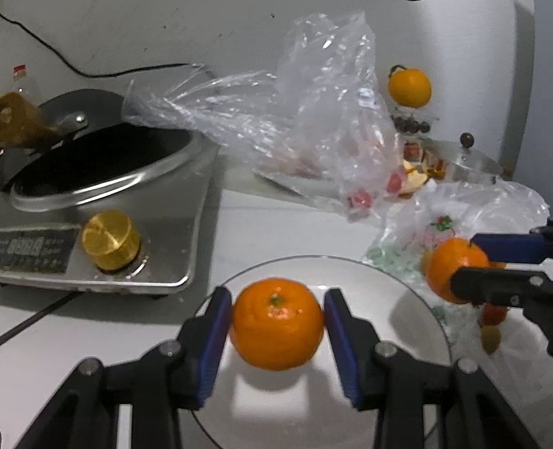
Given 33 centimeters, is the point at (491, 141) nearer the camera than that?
No
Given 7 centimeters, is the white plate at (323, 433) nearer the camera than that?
No
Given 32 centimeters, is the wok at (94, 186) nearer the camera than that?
Yes
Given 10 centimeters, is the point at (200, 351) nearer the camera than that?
Yes
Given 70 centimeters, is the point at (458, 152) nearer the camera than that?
Yes
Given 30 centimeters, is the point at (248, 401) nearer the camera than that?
Yes
